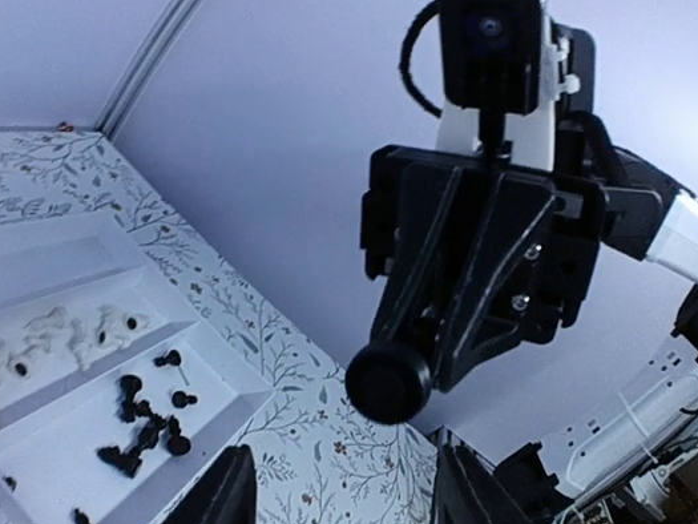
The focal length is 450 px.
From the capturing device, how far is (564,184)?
0.542 feet

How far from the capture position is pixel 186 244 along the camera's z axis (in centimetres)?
57.8

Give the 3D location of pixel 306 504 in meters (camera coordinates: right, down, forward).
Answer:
(-0.038, 0.223, 0.376)

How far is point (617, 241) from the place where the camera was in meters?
0.238

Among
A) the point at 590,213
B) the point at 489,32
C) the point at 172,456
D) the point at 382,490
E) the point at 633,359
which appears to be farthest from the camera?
the point at 633,359

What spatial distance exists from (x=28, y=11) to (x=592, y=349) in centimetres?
85.9

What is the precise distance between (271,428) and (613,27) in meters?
0.641

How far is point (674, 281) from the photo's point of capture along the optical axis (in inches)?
20.95

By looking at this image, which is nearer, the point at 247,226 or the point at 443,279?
the point at 443,279

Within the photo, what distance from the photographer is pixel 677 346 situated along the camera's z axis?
14.35 inches

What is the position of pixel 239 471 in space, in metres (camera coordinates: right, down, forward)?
(-0.022, 0.042, 0.083)

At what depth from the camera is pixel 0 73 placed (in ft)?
1.335

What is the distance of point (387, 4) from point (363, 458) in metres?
0.574

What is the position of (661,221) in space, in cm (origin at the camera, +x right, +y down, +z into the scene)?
(19.7, -2.3, 23.9)

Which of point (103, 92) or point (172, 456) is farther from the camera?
point (103, 92)

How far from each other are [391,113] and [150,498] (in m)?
0.513

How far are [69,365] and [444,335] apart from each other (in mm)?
319

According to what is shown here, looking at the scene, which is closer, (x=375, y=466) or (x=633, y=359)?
(x=375, y=466)

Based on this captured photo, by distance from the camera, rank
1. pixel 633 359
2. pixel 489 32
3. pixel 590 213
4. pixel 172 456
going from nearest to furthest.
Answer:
pixel 489 32 < pixel 590 213 < pixel 172 456 < pixel 633 359

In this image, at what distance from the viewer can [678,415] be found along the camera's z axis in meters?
0.354

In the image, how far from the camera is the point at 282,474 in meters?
0.388

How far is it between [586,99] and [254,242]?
51.9cm

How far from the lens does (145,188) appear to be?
0.603m
